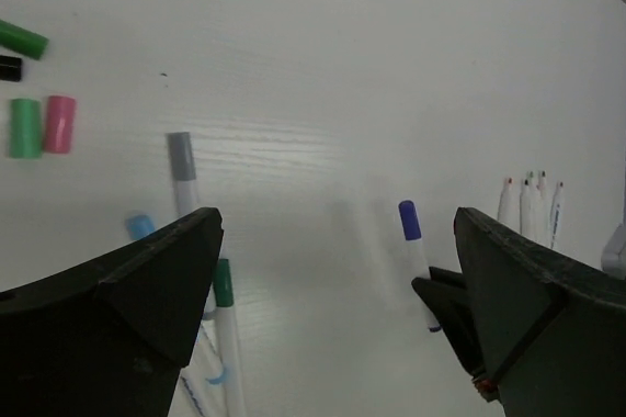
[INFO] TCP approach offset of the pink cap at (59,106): 3 inches.
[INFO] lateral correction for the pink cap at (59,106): Left.
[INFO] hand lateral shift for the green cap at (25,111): Left: 6 inches.
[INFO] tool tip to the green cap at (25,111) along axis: 3 inches.
